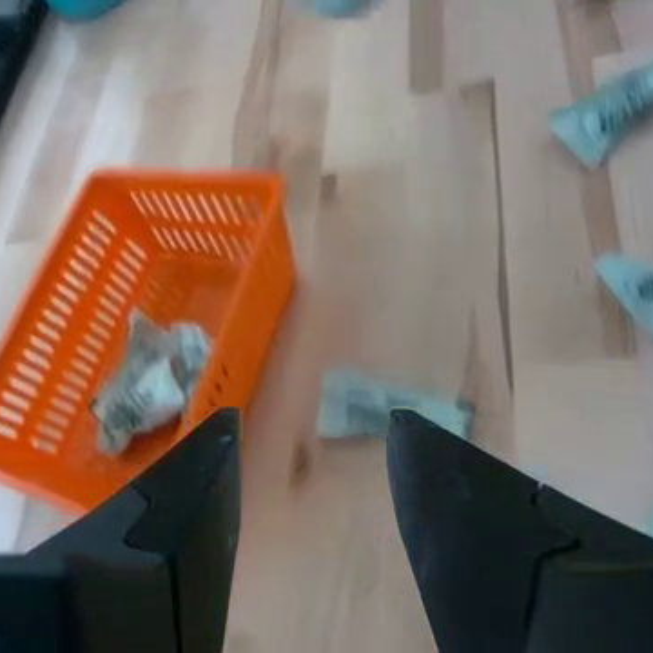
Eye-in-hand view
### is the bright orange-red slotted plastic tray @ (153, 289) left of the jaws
yes

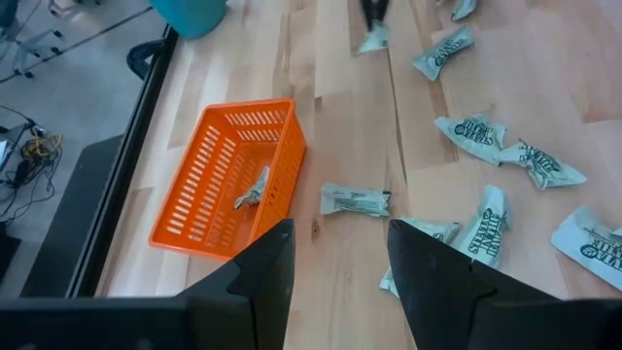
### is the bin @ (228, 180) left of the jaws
yes

